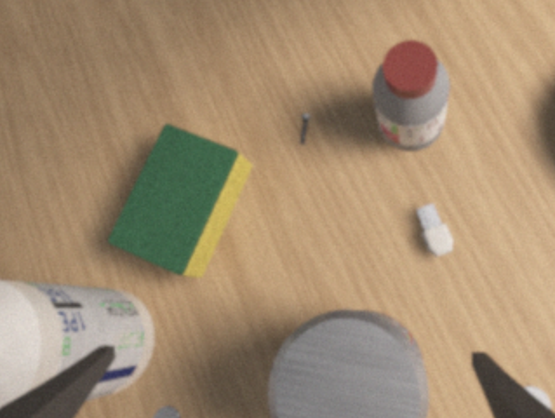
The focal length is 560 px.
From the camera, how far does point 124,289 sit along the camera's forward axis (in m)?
0.413

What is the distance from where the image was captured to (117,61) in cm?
44.9

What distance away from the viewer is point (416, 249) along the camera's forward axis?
370mm

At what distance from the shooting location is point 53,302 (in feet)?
1.014

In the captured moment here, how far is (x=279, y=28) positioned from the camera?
1.385 feet

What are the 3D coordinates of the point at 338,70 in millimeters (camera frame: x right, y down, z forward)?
(45, -102, 405)

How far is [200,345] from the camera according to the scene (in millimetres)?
393

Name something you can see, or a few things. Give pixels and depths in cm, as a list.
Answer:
- plug (435, 232): 35.6 cm
- bolt (303, 129): 39.8 cm
- sponge (181, 202): 37.3 cm
- bottle (11, 345): 27.6 cm
- can (348, 394): 25.9 cm

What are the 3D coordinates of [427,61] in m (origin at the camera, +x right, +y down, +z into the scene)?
(0.081, -0.080, 0.295)

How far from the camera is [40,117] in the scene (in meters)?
0.455

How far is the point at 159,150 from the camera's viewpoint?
0.383m
